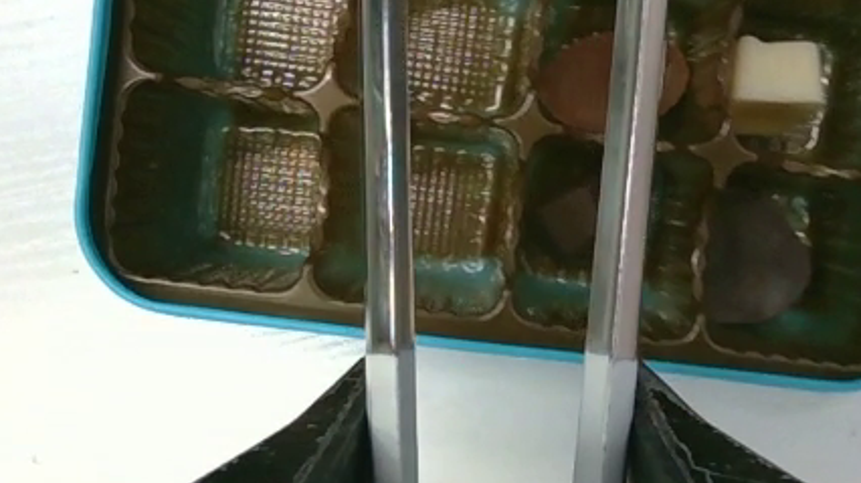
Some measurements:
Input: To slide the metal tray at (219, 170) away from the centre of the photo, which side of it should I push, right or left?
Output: right
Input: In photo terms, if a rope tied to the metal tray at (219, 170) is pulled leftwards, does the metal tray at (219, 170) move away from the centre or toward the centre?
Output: away from the centre
